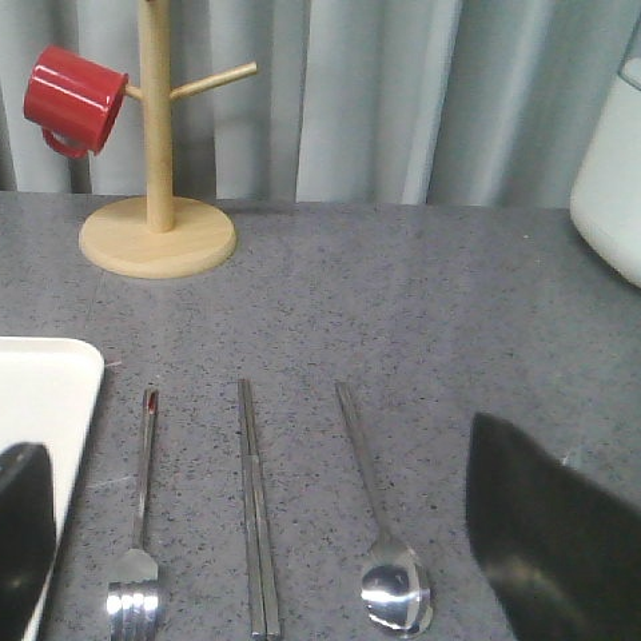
**Question:** what vertical direction in the picture gets the gripper closer to the spoon at pixel x=394, y=584, down or up?
**Answer:** down

**Question:** When the spoon at pixel x=394, y=584 is moved to the fork at pixel x=132, y=588, does it go right or left in the photo?
**Answer:** left

**Question:** Moving forward 4 inches, would the gripper's fingertips stop short of the spoon at pixel x=394, y=584?
**Answer:** yes

**Question:** If the gripper has to reach the fork at pixel x=132, y=588, which way should it move vertically in the image, up or down?
**Answer:** down

**Question:** Would the fingertips overshoot the level of the fork at pixel x=132, y=588 were the gripper moved 10 inches forward along its axis?
**Answer:** yes

